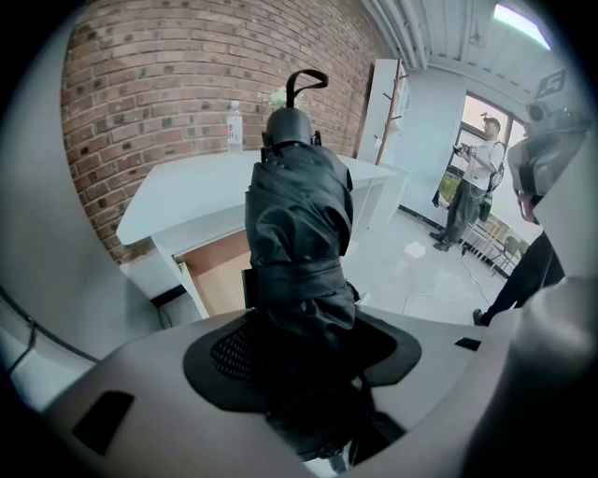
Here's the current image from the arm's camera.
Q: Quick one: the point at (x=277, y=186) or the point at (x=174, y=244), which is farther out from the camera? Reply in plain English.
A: As for the point at (x=174, y=244) and the point at (x=277, y=186), the farther away is the point at (x=174, y=244).
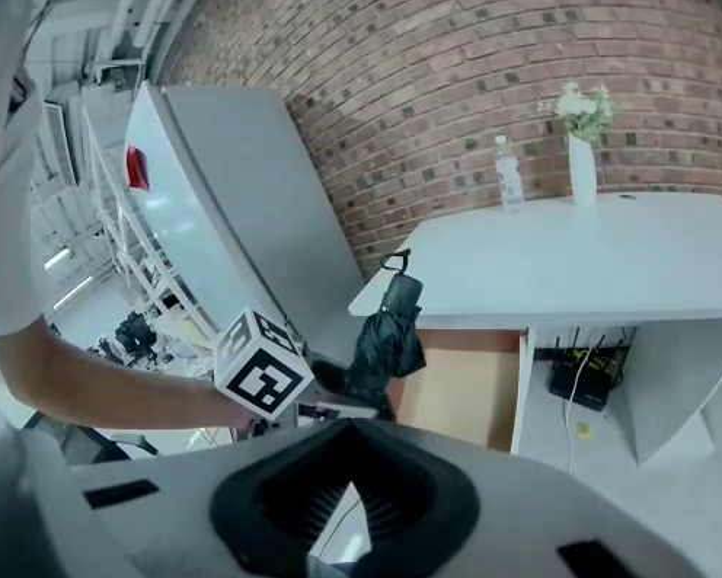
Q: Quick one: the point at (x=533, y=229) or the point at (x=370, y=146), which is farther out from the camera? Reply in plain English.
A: As for the point at (x=370, y=146) and the point at (x=533, y=229), the farther away is the point at (x=370, y=146).
